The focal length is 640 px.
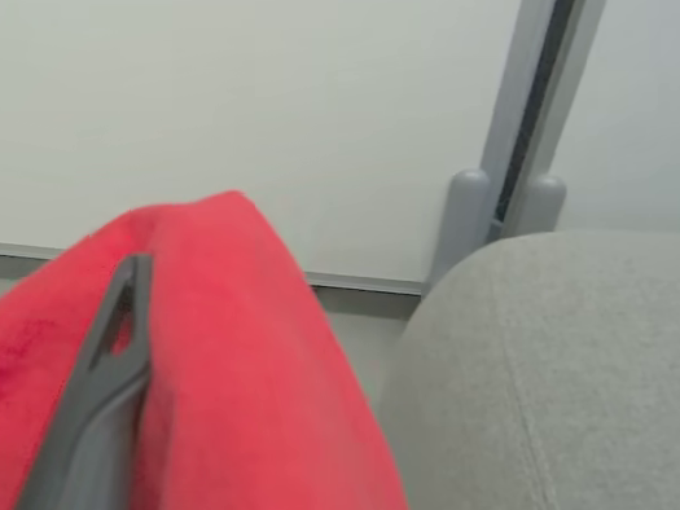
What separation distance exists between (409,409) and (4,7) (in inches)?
22.86

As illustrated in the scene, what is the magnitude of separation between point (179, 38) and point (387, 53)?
0.217 metres

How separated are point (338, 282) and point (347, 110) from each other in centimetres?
23.8

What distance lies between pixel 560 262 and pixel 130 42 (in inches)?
18.89

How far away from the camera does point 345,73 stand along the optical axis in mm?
684

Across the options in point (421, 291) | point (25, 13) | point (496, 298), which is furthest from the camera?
point (421, 291)

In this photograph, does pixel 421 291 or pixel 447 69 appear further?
pixel 421 291

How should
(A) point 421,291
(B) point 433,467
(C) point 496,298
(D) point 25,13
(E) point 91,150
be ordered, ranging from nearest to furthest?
1. (B) point 433,467
2. (C) point 496,298
3. (D) point 25,13
4. (E) point 91,150
5. (A) point 421,291

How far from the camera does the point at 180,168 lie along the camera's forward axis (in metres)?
0.744

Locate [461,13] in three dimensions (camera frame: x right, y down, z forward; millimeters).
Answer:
(114, -235, 655)

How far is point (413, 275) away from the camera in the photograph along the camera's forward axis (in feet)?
2.754

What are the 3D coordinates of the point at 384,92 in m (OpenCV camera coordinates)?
(0.044, -0.173, 0.698)

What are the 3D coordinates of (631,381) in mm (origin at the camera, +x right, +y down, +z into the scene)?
(132, 59, 336)

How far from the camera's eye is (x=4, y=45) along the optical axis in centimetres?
64.5

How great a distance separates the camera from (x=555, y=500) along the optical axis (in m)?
0.293

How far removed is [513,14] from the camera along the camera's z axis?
0.658 m

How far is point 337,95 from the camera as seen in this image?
2.288 ft

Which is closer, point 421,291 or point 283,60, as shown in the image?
point 283,60

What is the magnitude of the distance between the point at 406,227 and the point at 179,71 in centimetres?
32.4

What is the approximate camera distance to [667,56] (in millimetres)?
685

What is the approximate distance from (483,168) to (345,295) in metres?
0.279

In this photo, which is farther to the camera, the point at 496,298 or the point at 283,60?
the point at 283,60

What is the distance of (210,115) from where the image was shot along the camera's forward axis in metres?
0.705
